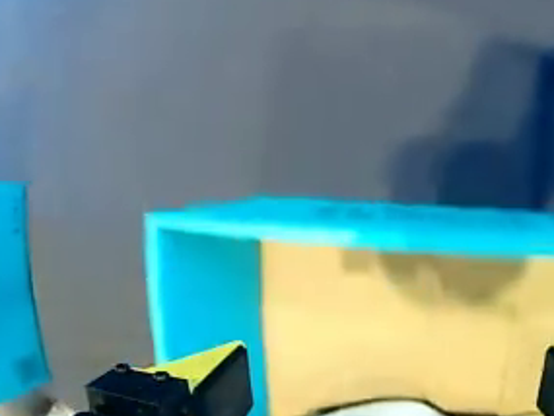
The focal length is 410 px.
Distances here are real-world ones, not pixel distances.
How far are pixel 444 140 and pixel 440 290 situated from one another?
0.384 ft

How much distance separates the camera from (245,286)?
0.338m

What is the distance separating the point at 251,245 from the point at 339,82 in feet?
0.500

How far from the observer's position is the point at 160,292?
0.237m

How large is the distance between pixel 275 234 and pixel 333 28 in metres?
0.209

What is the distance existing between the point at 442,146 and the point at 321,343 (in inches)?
7.59

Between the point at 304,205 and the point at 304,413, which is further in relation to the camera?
the point at 304,413

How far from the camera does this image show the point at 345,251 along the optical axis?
0.326 metres

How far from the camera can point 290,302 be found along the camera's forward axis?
1.149 feet

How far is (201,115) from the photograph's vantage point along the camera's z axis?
15.07 inches

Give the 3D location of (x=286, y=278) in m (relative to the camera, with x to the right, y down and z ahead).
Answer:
(0.007, 0.060, 0.350)

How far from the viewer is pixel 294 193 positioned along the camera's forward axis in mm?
345

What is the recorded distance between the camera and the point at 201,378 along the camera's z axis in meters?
0.096

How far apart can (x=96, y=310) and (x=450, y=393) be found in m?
0.411

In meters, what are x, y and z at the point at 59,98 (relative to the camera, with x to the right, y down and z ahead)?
(-0.304, -0.137, 0.487)

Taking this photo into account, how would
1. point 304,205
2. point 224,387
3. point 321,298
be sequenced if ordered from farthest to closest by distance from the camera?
1. point 321,298
2. point 304,205
3. point 224,387

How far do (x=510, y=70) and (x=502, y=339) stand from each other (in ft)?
0.704

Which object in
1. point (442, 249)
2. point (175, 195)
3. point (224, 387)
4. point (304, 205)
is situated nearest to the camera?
point (224, 387)

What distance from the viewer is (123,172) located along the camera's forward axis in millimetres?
432

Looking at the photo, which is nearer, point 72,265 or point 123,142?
point 123,142

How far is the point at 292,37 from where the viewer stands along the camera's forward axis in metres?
0.339

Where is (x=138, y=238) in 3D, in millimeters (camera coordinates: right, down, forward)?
(-151, 32, 427)

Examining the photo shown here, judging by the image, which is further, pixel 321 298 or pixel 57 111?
pixel 57 111
